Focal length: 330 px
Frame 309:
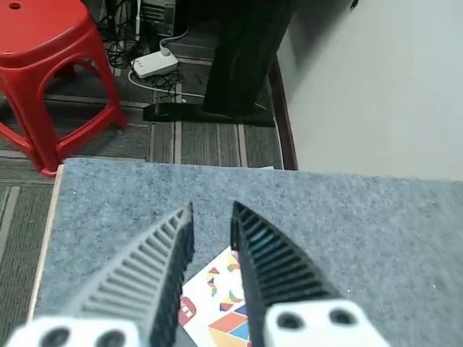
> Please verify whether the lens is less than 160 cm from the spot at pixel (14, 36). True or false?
True.
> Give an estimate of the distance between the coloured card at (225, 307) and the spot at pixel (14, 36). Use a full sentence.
The distance of the coloured card at (225, 307) from the spot at pixel (14, 36) is about 79.8 cm.
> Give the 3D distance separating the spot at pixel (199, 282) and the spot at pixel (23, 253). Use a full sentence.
The straight-line distance between the spot at pixel (199, 282) and the spot at pixel (23, 253) is 85.3 cm.
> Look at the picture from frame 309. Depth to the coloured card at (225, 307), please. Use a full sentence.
Measured from the camera, the coloured card at (225, 307) is 25.5 cm away.
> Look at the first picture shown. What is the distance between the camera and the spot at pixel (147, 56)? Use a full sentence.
The camera is separated from the spot at pixel (147, 56) by 128.9 cm.
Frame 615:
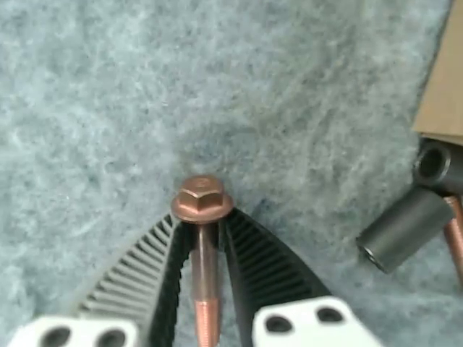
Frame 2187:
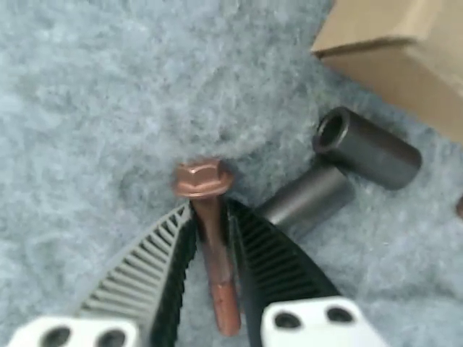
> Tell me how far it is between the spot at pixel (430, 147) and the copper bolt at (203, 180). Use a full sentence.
In the real scene, the spot at pixel (430, 147) and the copper bolt at (203, 180) are separated by 8.3 cm, point to point.
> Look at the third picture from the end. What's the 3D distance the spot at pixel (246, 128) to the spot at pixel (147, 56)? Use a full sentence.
The spot at pixel (147, 56) lies at a distance from the spot at pixel (246, 128) of about 48.3 cm.
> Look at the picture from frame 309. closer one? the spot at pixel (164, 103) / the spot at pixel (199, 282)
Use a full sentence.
Between the spot at pixel (164, 103) and the spot at pixel (199, 282), the one more in the foreground is the spot at pixel (199, 282).
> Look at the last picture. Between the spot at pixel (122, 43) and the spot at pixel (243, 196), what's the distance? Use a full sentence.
distance from the spot at pixel (122, 43) to the spot at pixel (243, 196) is roughly 6.4 cm
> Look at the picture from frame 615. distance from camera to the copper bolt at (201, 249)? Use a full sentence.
The image puts the copper bolt at (201, 249) at a depth of 11.4 cm.
